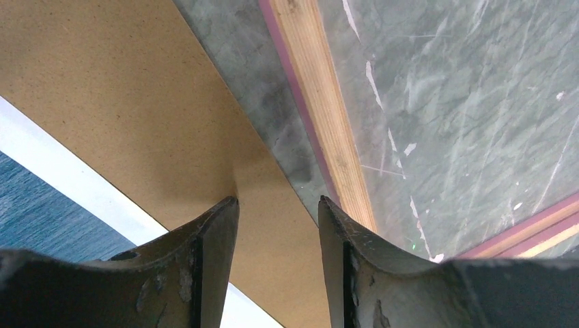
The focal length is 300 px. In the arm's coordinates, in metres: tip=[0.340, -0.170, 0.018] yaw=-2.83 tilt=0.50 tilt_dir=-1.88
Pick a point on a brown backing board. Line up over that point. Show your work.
Brown backing board: at (109, 76)
Going straight down, the gripper lands at: (272, 191)
Gap right in the image ≈ -0.062 m
Gap up in the image ≈ 0.063 m
Image right, in the arm's axes = (cos(yaw), sin(yaw)) = (cos(-2.83), sin(-2.83)) = (-0.952, -0.307)
Image up, in the arm's axes = (-sin(yaw), cos(yaw)) = (0.307, -0.952)
Move = gap right · image right + gap up · image up = -0.062 · (-0.952, -0.307) + 0.063 · (0.307, -0.952) = (0.078, -0.041) m
Target = tip + move = (0.340, -0.170) + (0.078, -0.041) = (0.418, -0.211) m
Length of the move = √(0.078² + (-0.041)²) = 0.088 m
Lined up already (within 0.02 m)? 0.088 ≥ 0.02, so no
